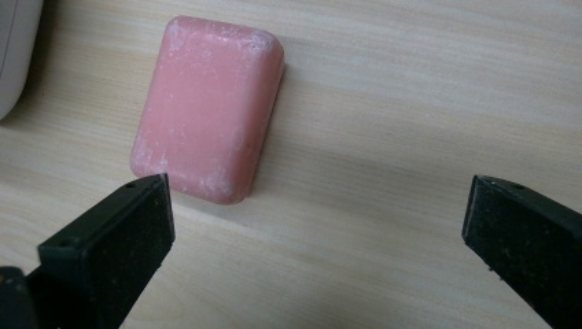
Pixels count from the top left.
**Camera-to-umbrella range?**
not in this picture

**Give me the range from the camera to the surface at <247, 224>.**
approximately 15.1 centimeters

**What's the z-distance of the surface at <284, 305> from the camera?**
approximately 14.6 centimeters

